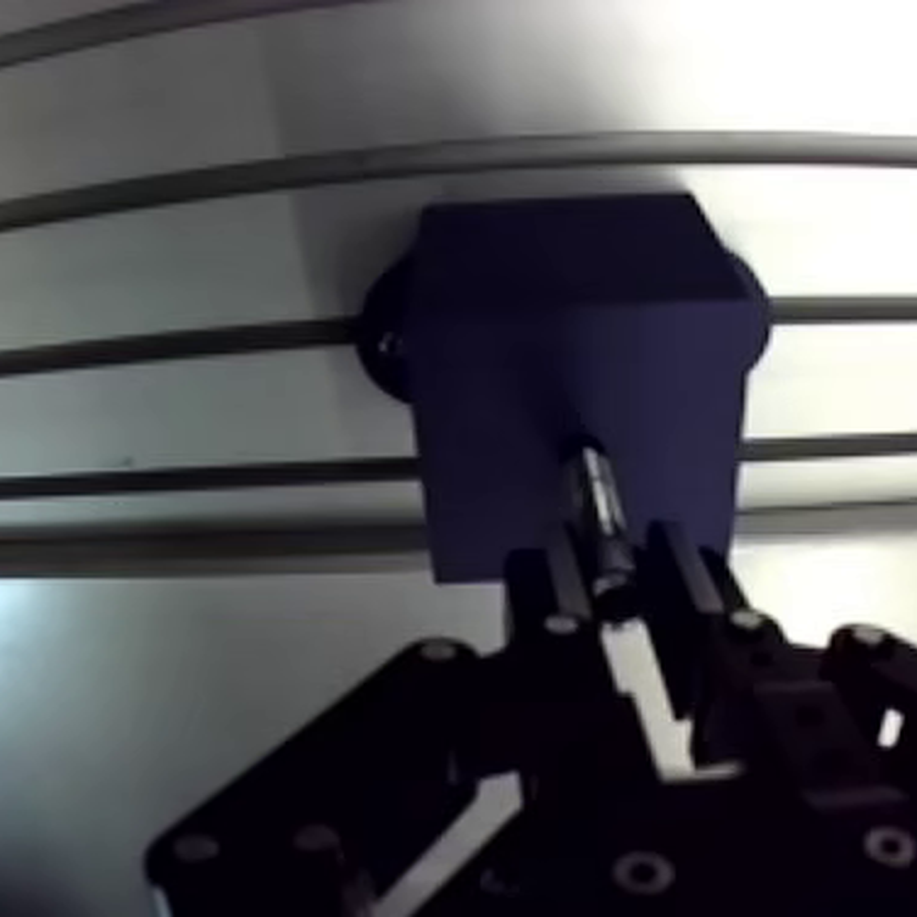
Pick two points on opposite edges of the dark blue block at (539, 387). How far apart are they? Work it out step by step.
Physical size ~ 7.3 cm
Edge pixels: (411, 396), (745, 375)
Size in the image = sqrt((745 - 411)**2 + (396 - 375)**2) = 335 px
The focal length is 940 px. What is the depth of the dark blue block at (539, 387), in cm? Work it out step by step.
Depth = focal length * physical size / size in the image = 940 * 7.3 / 335 = 20.5 cm
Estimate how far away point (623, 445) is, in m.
0.208
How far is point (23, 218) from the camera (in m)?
0.257
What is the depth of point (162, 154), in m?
0.241
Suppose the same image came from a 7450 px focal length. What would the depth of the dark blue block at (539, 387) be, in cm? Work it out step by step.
Depth = focal length * physical size / size in the image = 7450 * 7.3 / 335 = 162.3 cm
